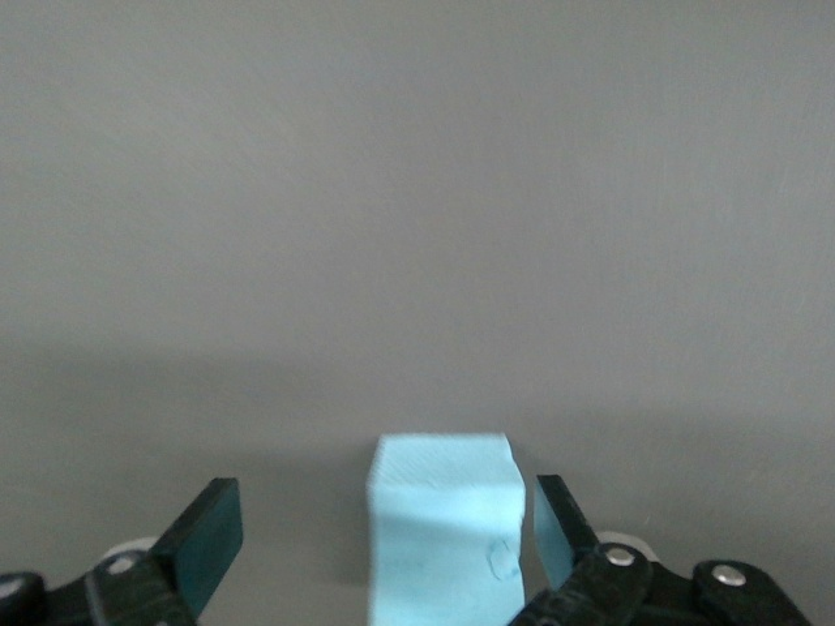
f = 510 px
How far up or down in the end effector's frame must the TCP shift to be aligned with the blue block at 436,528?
Down: 2.2 cm
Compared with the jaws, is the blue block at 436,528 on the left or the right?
Right
